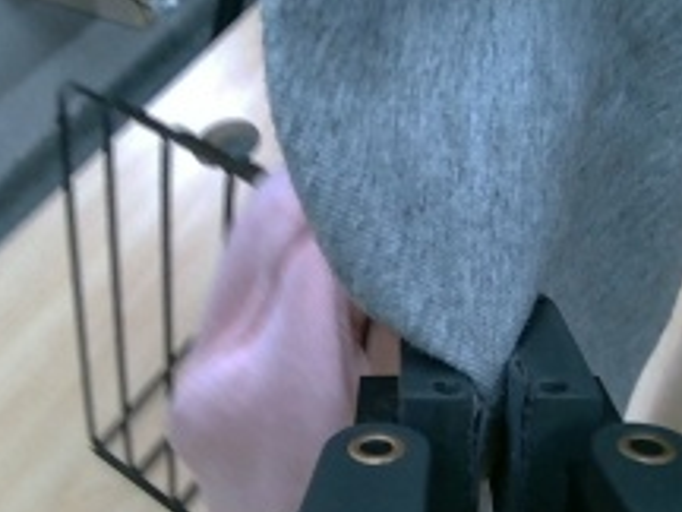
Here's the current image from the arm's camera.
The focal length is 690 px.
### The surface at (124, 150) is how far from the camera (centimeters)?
Roughly 52.7cm.

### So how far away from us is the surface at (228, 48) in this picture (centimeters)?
Roughly 58.3cm.

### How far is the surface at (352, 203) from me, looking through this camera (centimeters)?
Roughly 8.5cm.

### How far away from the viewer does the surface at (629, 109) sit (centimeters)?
Roughly 10.6cm.

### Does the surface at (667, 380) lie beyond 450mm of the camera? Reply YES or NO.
NO.

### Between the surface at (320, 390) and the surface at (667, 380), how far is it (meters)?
Roughly 0.233m.

